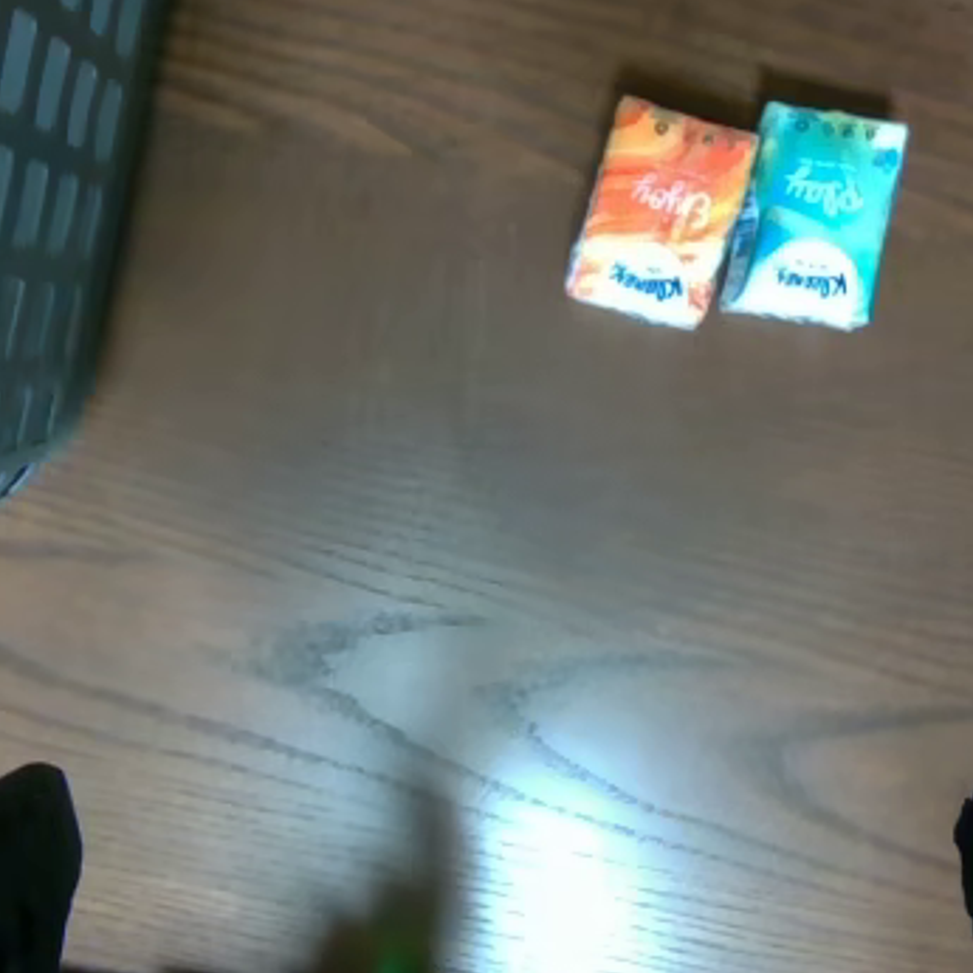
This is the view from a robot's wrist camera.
[request] After rotating the photo 90 degrees clockwise, is the orange packet at column 666, row 196 higher or lower than the teal packet at column 813, row 224?
[reply] higher
[request] To make the orange packet at column 666, row 196 bump the teal packet at column 813, row 224 by a sideways shove, should the shove go rightward or leftward, as the camera sees it?
[reply] rightward
